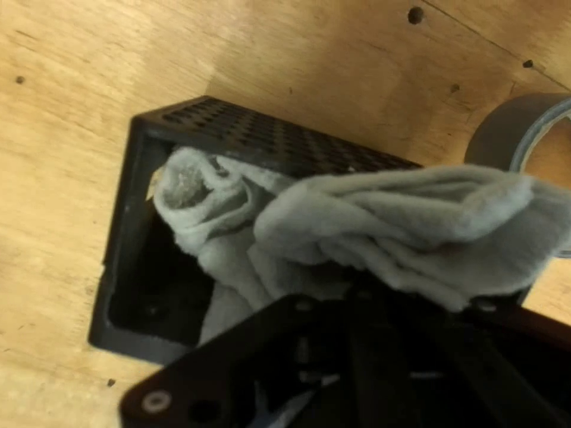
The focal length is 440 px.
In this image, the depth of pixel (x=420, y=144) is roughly 275mm.
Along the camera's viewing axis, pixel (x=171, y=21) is 241mm out.
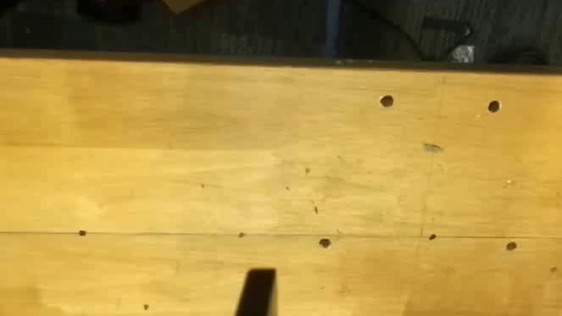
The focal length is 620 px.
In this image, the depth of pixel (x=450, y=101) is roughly 458mm.
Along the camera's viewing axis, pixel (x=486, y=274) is 528mm out.
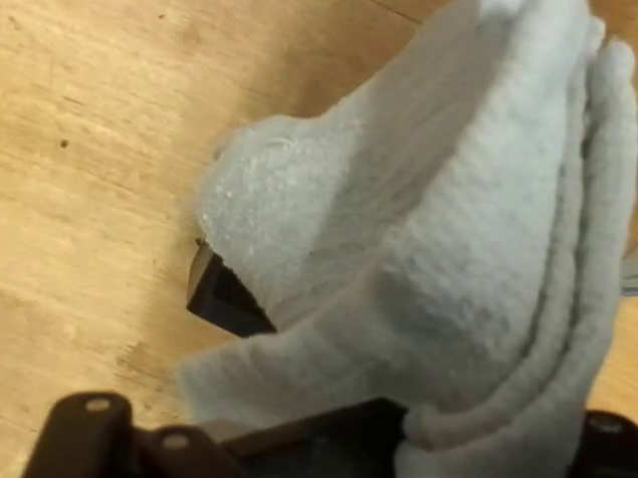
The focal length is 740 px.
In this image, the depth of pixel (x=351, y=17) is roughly 425mm.
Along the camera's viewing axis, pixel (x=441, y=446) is 129mm out.
